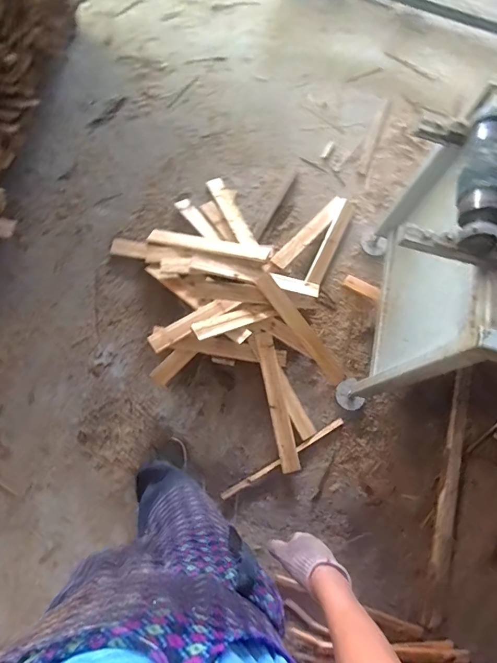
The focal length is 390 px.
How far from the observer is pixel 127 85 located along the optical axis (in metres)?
1.746

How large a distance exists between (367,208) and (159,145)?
0.960 metres

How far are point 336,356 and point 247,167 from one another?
0.908 metres

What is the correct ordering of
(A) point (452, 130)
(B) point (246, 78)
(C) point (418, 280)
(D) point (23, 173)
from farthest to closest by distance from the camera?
1. (B) point (246, 78)
2. (D) point (23, 173)
3. (C) point (418, 280)
4. (A) point (452, 130)

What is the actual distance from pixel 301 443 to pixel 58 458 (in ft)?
2.706

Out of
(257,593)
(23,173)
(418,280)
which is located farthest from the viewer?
(23,173)

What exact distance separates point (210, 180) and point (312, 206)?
450 mm

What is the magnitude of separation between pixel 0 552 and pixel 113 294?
0.895 m

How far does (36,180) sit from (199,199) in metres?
0.644

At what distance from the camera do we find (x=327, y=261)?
1.597 m

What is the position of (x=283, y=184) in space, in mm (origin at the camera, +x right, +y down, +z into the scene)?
(154, -644, 1697)

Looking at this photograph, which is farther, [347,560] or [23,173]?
[23,173]

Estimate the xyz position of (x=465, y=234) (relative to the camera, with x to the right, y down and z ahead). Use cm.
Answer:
(40.4, -18.1, 72.1)

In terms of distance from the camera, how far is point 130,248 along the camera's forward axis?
5.028 ft

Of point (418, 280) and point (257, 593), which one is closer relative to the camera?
point (257, 593)

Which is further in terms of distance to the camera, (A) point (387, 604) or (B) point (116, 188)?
(B) point (116, 188)

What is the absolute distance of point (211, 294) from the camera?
1.402m

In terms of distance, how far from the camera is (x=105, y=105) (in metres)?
1.696

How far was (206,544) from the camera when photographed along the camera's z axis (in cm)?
57.2

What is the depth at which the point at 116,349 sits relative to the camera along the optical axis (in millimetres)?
1429

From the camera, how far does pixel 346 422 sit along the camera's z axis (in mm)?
1444

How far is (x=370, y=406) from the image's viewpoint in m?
1.474

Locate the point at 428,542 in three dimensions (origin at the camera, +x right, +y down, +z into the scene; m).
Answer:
(0.613, 0.717, 1.319)
